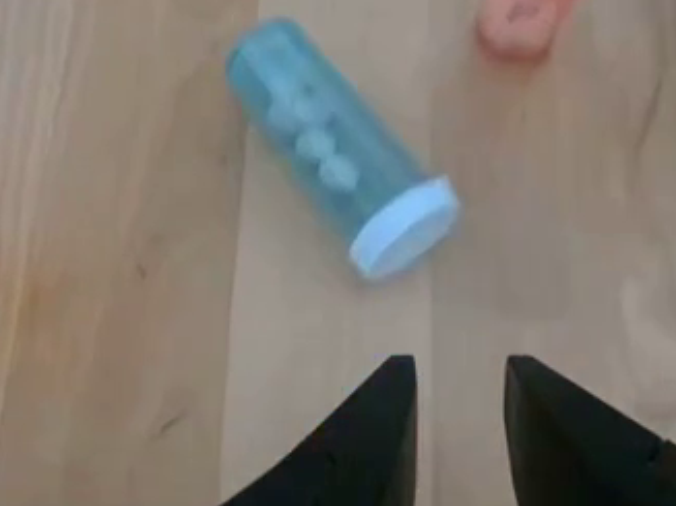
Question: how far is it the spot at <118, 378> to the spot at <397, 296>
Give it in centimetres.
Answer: ~6.5 centimeters

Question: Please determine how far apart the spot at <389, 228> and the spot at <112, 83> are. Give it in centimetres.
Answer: ~8.7 centimeters

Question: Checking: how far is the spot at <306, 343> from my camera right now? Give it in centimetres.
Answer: ~15.4 centimeters

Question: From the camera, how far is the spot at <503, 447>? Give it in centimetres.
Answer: ~14.6 centimeters

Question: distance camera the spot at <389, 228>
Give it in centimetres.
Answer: ~13.8 centimeters

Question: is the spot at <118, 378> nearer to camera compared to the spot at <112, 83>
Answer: Yes

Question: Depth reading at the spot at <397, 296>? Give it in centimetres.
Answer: ~15.8 centimeters

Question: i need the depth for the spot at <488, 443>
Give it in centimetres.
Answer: ~14.7 centimeters

